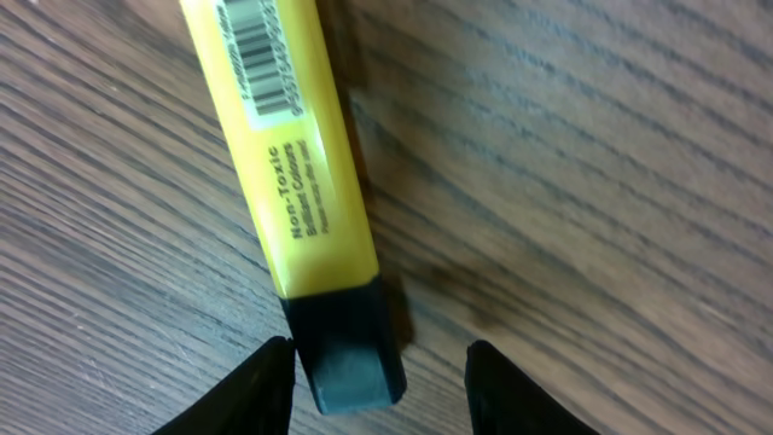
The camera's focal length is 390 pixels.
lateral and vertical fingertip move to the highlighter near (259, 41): left: 0.9 in / up: 2.8 in
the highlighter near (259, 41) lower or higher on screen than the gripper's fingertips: higher
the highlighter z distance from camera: 2.8 in
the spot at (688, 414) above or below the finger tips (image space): below
